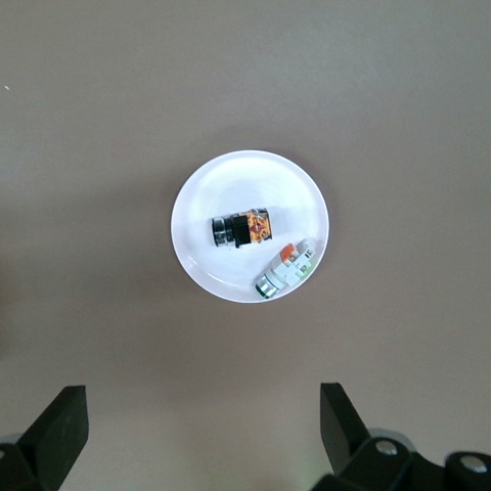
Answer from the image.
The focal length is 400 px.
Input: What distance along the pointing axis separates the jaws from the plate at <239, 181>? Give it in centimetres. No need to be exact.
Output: 32 cm
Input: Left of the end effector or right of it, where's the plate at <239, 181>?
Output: right
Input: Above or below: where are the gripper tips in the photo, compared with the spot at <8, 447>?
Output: above
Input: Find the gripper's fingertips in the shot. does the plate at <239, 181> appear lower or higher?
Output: higher
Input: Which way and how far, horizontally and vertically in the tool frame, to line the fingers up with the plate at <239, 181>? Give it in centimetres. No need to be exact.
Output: right: 3 cm / up: 10 cm
